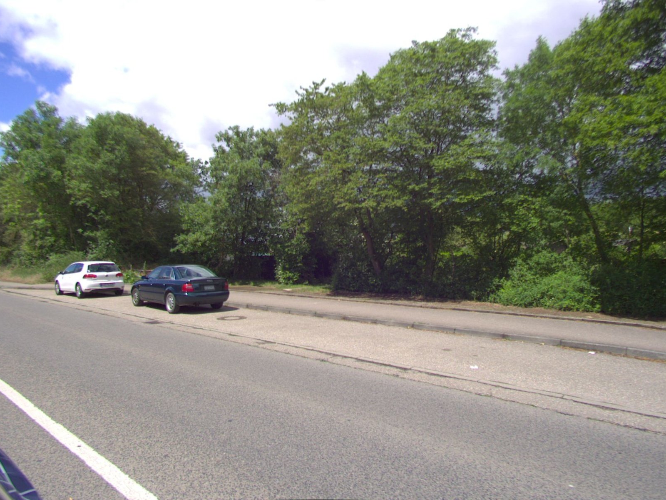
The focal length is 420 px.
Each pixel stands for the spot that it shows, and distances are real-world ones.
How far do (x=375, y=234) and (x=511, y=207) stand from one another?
798 centimetres

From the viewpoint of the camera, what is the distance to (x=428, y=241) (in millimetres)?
20288

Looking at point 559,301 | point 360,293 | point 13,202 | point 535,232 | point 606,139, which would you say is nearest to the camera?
point 606,139

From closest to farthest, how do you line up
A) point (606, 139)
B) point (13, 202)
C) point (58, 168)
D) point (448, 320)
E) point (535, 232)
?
1. point (448, 320)
2. point (606, 139)
3. point (535, 232)
4. point (58, 168)
5. point (13, 202)

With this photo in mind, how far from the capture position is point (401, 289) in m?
20.9

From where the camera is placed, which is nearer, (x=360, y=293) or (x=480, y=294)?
(x=480, y=294)

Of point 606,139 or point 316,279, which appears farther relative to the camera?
point 316,279

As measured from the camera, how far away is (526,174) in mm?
19950

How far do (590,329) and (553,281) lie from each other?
8494mm

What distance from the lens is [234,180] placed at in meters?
25.8

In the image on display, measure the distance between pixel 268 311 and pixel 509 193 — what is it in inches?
525

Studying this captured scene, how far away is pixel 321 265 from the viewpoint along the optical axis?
97.8ft

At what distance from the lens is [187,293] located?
11.7 m

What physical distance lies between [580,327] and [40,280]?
28372 millimetres

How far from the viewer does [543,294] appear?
16.3 metres

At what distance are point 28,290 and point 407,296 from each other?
19.8 meters

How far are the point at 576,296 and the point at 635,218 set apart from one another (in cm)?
387

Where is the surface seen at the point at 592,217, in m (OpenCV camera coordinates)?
(10.85, -1.33, 17.67)

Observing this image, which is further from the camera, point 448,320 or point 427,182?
point 427,182

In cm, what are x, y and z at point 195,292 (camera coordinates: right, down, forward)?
(-397, 120, 1185)

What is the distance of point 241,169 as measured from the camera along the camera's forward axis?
25.5 meters

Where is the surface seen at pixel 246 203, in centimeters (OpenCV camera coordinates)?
(-667, -349, 3171)

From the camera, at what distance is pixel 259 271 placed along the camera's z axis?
31239 millimetres
